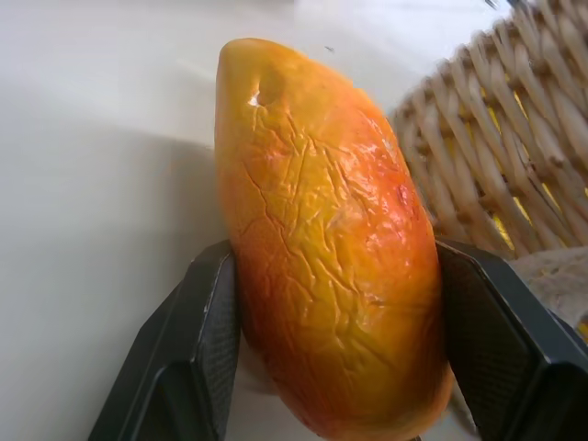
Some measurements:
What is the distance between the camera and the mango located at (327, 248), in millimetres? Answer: About 68 millimetres
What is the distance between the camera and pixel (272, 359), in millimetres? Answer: About 73 millimetres
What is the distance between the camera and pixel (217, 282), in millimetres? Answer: About 68 millimetres
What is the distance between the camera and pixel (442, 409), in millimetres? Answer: About 78 millimetres
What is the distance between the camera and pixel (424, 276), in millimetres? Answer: About 74 millimetres
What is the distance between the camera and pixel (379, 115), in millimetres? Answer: About 92 millimetres
